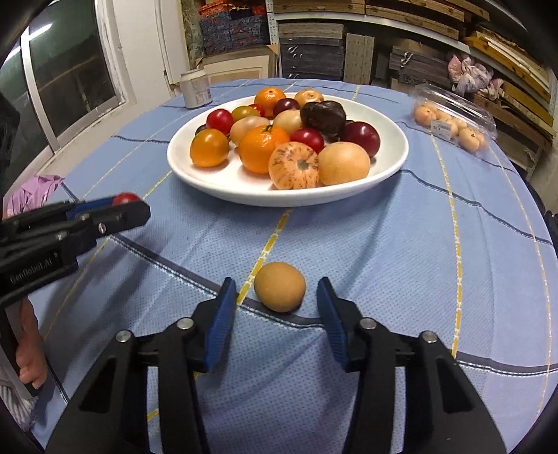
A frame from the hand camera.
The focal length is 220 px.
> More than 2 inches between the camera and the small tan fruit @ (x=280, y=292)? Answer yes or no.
yes
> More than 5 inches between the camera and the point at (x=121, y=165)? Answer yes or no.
yes
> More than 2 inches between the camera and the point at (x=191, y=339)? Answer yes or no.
yes
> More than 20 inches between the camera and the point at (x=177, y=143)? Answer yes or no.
no
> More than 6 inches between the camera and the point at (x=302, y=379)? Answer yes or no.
no
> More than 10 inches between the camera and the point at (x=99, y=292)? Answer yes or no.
no
